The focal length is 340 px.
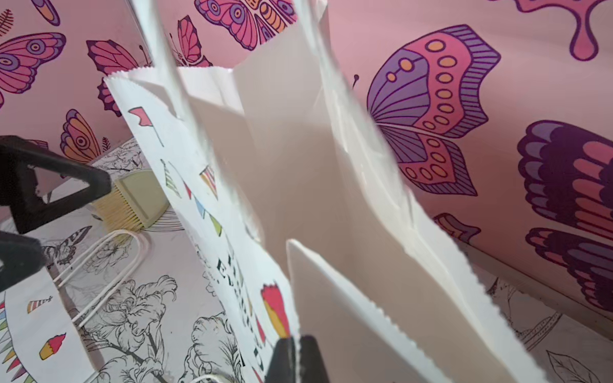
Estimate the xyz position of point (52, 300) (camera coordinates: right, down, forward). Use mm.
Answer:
(-297, 117, 403)

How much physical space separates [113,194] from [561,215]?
21.50 inches

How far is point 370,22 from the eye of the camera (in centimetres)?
31.6

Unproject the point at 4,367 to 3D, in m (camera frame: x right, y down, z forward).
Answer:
(-0.314, 0.169, 0.361)

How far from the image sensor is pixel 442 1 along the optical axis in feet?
0.86

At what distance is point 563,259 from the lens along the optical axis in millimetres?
329

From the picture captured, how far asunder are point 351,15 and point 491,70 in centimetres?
13.6

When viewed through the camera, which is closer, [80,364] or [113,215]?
[80,364]

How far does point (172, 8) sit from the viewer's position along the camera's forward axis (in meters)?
0.55

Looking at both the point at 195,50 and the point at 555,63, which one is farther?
the point at 195,50

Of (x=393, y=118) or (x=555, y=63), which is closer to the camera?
(x=555, y=63)

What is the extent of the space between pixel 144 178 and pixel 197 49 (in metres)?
0.23

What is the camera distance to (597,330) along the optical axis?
322 millimetres

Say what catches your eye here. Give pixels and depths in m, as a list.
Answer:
- brush [130,201]: 0.490 m

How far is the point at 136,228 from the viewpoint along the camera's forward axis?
46.1 centimetres

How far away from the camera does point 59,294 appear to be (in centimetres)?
40.9

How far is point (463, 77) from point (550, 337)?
8.68 inches

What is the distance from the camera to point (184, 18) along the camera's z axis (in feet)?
1.79
